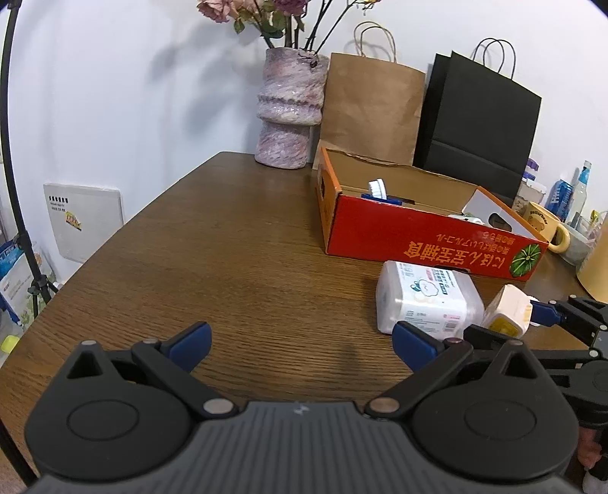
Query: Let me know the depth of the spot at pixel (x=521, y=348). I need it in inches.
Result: 3.0
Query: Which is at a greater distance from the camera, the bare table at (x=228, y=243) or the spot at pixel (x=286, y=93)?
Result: spot at pixel (x=286, y=93)
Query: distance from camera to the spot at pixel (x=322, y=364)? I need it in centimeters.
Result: 18.7
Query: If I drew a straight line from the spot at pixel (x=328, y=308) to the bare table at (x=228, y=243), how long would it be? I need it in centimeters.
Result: 13.0
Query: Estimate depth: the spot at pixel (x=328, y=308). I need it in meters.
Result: 0.237
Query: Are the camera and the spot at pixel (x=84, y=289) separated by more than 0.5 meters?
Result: No.
